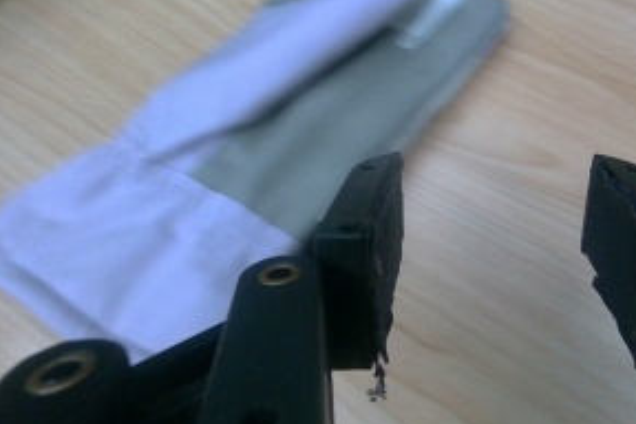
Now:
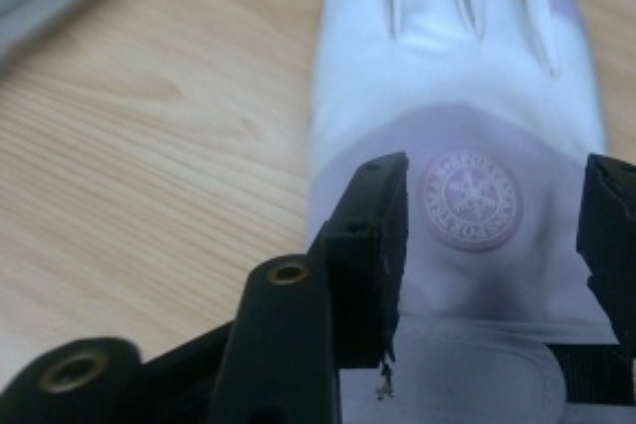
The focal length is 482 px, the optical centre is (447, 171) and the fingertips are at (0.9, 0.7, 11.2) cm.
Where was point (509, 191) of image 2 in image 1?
out of view
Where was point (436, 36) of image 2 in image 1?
out of view
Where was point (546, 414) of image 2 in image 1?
out of view
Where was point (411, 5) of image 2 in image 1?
out of view
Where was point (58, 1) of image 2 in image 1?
[459, 79]
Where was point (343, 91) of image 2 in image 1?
out of view
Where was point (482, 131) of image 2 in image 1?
out of view
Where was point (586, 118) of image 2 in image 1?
out of view
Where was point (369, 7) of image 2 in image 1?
out of view
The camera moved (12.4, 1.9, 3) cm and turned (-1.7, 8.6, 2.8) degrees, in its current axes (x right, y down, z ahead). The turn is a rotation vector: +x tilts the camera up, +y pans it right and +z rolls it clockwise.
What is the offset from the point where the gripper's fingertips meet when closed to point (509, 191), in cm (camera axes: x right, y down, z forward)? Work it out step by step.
Same point in image 1: out of view, so can't triangulate
Depth by eye ≈ 14.2 cm
Right of the camera = (x - centre x) × depth / focal length = (509 - 447) × 14.2 / 482 = 1.8 cm
Down from the camera = (y - centre y) × depth / focal length = (191 - 171) × 14.2 / 482 = 0.6 cm
Offset = (right, down, depth) - fingertips = (1.8, 0.6, 14.2) - (0.9, 0.7, 11.2) = (0.9, -0.1, 3.0) cm
Between the fingers? no
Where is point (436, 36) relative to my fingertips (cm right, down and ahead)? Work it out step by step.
Same point in image 1: out of view, so can't triangulate
Depth by eye ≈ 16.5 cm
Right of the camera = (x - centre x) × depth / focal length = (436 - 447) × 16.5 / 482 = -0.4 cm
Down from the camera = (y - centre y) × depth / focal length = (36 - 171) × 16.5 / 482 = -4.6 cm
Offset = (right, down, depth) - fingertips = (-0.4, -4.6, 16.5) - (0.9, 0.7, 11.2) = (-1.3, -5.3, 5.3) cm
Between the fingers? no
